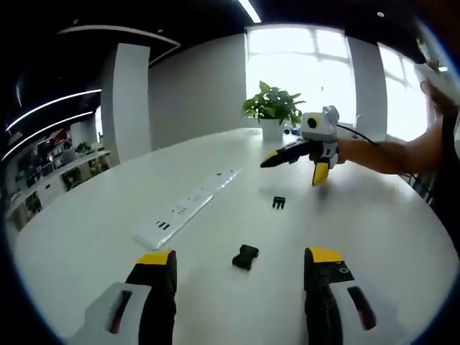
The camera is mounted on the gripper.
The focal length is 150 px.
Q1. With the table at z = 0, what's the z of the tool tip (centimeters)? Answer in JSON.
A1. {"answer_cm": 4.1}

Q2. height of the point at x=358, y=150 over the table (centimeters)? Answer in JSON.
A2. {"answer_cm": 8.9}

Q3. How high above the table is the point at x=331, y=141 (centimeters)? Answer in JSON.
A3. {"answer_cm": 9.9}

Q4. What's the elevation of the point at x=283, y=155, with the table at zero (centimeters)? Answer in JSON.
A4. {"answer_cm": 5.6}

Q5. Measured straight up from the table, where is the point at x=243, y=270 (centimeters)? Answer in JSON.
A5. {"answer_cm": 0.0}

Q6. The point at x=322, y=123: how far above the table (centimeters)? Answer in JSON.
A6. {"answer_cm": 13.5}

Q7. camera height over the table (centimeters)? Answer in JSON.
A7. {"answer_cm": 13.8}

